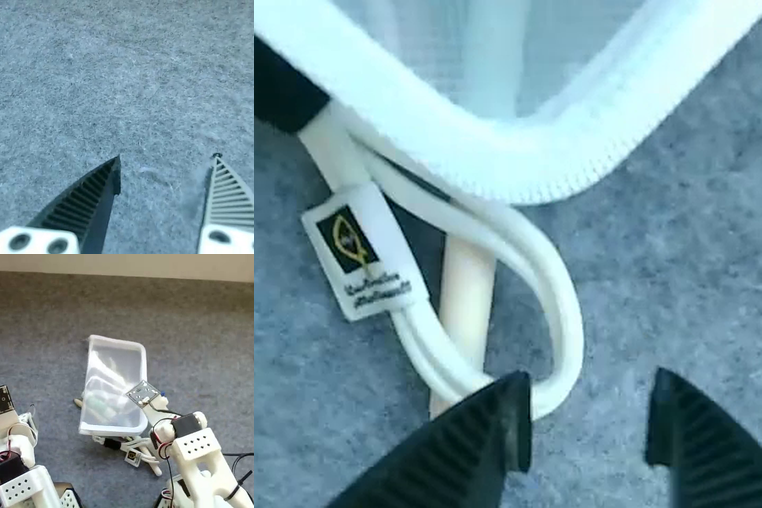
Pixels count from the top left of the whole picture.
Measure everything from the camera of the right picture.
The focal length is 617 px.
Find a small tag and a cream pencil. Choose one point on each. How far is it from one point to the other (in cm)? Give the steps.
Small tag: at (357, 268), depth ≈ 14.3 cm
Cream pencil: at (465, 302), depth ≈ 14.6 cm
Offset in the image plane ≈ 2.6 cm
Depth offset = 14.6 - 14.3 = 0.3 cm
Distance = sqrt(offset in the image plane^2 + depth offset^2) = sqrt(2.6^2 + 0.3^2) = 2.6 cm
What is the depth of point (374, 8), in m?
0.13
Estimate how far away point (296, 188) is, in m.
0.14
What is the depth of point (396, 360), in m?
0.16
